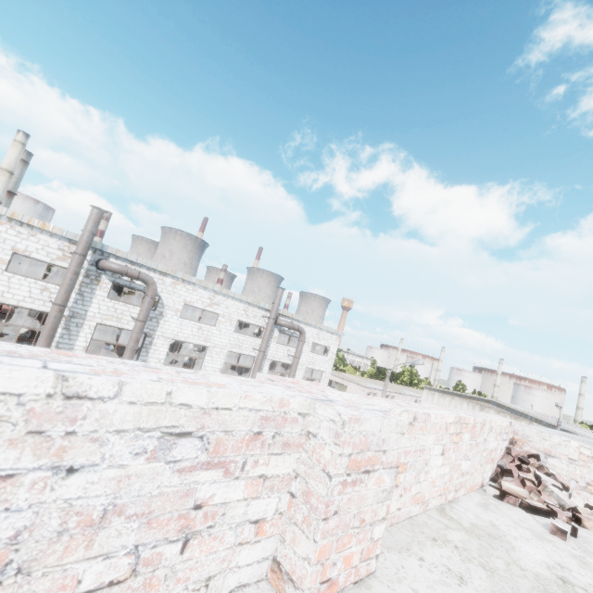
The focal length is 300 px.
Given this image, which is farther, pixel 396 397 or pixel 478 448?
pixel 396 397

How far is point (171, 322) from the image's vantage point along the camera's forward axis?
20.2 m

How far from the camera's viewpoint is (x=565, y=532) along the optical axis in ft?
8.84

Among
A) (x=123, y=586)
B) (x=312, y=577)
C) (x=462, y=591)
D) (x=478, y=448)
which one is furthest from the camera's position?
(x=478, y=448)

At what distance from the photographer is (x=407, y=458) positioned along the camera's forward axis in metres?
2.14

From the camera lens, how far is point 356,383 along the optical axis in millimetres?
49875

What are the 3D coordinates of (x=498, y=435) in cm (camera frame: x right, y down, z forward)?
(257, 178, 379)

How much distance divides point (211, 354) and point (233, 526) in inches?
877

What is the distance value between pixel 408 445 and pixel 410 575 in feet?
2.33

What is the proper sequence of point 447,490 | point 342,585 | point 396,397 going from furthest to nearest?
point 396,397 → point 447,490 → point 342,585

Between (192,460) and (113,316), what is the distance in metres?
19.9

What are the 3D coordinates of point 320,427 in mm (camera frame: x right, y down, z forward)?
(109, 607, 1373)

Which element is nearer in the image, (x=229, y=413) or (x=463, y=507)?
(x=229, y=413)

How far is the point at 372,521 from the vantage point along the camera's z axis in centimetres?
151

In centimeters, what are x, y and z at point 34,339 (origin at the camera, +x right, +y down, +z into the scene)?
(-2602, 428, 2947)

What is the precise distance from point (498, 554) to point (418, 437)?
941 millimetres

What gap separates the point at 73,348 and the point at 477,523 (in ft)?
65.6

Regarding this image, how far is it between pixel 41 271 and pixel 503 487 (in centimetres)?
7997

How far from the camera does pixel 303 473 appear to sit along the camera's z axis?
4.47 feet

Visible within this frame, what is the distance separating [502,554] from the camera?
2137 mm

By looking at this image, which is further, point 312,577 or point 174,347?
point 174,347

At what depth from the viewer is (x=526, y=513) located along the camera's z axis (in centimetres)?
309

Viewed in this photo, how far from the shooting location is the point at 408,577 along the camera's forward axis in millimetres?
1608
